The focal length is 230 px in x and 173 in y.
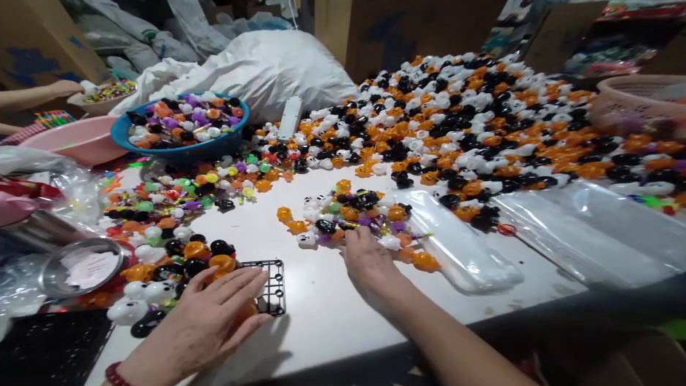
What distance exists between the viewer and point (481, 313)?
0.395m

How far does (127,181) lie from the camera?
0.620 m

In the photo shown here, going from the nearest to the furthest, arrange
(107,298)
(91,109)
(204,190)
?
(107,298)
(204,190)
(91,109)

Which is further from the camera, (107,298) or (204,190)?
(204,190)

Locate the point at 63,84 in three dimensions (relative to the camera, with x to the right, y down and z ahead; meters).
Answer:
(-1.132, -0.598, 0.795)

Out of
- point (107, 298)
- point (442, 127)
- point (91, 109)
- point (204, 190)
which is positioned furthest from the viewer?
point (91, 109)

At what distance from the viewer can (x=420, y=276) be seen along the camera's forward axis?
17.72 inches

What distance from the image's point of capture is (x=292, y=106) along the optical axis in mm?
776

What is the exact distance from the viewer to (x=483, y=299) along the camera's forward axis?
0.417 meters

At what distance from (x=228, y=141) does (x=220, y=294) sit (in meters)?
0.565

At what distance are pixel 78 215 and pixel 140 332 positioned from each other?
477 mm

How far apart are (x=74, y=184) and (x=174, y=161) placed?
265 mm

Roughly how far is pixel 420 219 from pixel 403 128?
413mm

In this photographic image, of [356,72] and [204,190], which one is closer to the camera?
[204,190]

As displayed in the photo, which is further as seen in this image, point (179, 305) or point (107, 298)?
point (107, 298)

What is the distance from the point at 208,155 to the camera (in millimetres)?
584

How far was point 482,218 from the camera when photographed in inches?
21.49

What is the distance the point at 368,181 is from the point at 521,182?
0.346 m

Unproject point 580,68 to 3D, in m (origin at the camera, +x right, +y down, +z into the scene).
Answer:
(2.253, -1.595, 2.941)

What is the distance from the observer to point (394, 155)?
745mm

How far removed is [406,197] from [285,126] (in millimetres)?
483

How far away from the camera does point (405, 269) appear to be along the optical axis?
45.6 centimetres

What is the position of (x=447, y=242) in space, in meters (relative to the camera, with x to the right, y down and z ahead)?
(0.198, 0.130, 0.490)
